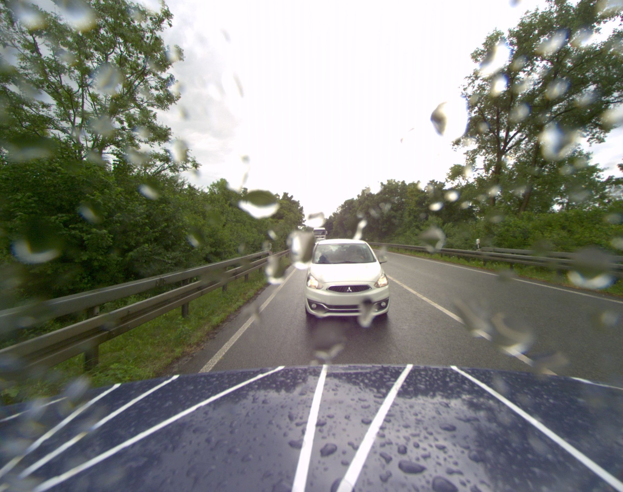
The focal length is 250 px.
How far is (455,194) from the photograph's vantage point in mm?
27156

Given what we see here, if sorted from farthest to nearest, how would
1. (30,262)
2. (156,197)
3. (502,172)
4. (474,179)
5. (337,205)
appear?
1. (337,205)
2. (474,179)
3. (502,172)
4. (156,197)
5. (30,262)

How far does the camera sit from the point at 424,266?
40.7 ft

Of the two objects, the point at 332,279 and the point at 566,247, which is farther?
the point at 566,247

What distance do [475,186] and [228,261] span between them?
30.2 m

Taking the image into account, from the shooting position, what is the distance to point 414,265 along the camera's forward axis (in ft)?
44.0

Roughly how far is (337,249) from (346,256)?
771 millimetres

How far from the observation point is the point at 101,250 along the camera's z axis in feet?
17.6

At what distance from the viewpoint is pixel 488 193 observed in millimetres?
26620

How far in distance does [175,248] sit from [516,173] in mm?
31865

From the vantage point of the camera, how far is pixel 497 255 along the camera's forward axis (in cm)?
1214

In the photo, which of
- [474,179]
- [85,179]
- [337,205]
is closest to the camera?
[85,179]

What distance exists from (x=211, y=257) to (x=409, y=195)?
88.5 feet

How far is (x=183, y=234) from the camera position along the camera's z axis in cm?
841

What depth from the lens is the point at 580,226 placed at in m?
9.34

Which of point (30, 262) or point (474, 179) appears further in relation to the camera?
point (474, 179)

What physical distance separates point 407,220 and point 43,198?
28.5 metres

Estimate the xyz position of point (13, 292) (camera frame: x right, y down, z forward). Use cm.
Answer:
(-511, 79, 466)

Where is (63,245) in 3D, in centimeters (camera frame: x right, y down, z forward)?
(-465, -2, 501)

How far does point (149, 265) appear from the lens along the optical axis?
645cm

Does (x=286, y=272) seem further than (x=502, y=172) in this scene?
No

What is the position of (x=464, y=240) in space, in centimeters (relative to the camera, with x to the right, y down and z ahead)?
(1014, -33, 1577)

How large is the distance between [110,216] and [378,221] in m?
37.9
